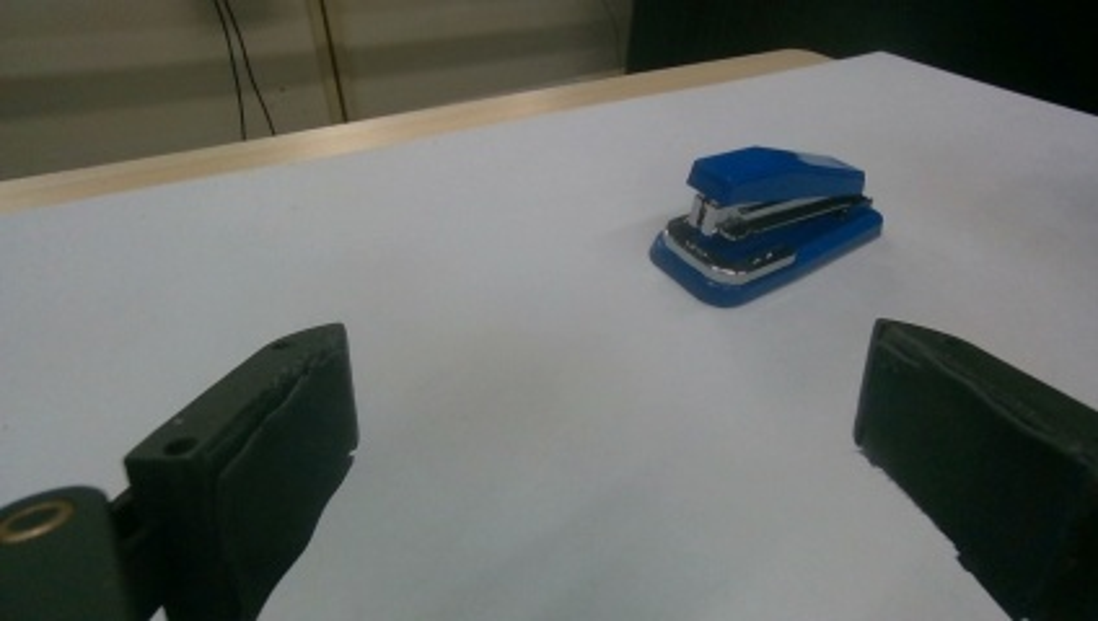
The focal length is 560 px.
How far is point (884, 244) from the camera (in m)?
0.306
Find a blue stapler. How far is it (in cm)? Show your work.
Pixel: (783, 213)
Opposite edges: (657, 263), (851, 166)
Span in pixels = sqrt((851 - 657)**2 + (263 - 166)**2) = 217 px
Physical span ~ 11.3 cm
Distance = focal length * physical span / span in pixels = 560 * 11.3 / 217 = 29.2 cm
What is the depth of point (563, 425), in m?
0.205
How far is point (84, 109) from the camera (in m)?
1.082
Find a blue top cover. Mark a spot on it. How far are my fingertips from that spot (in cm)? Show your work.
Where the fingertips would meet: at (597, 348), depth ~ 11.4 cm
Blue top cover: at (749, 174), depth ~ 24.2 cm
Ahead = object depth - fingertip depth = 24.2 - 11.4 = 12.8 cm
Right of the fingertips ~ 7.7 cm
Down from the fingertips ~ -6.6 cm
Distance = sqrt(ahead**2 + right**2 + down**2) = sqrt(12.8**2 + 7.7**2 + (-6.6)**2) = 16.3 cm
